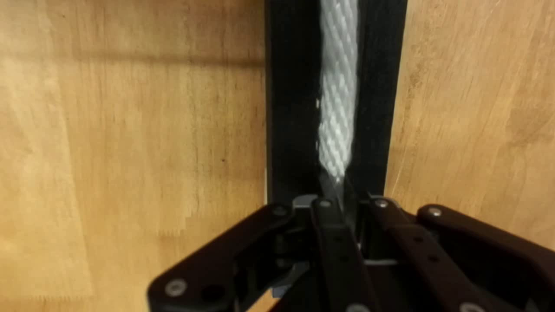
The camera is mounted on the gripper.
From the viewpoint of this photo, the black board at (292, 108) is 6 inches away.
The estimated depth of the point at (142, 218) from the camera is 9 inches.
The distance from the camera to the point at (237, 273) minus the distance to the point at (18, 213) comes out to -6 inches.
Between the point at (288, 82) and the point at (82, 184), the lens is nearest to the point at (288, 82).
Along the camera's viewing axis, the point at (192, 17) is 8 inches out.
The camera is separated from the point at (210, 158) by 9 inches.
